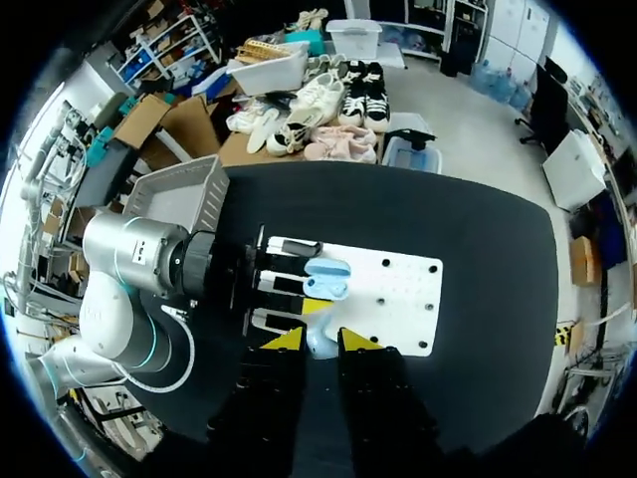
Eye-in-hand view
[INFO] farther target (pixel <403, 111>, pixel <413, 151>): pixel <403, 111>
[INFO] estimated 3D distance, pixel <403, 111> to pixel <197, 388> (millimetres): 2074
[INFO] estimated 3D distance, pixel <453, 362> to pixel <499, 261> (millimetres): 207
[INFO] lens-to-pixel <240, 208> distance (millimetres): 401
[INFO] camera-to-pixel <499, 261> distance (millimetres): 296
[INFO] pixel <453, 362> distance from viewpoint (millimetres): 266
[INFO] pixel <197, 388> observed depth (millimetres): 304
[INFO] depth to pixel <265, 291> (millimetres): 230
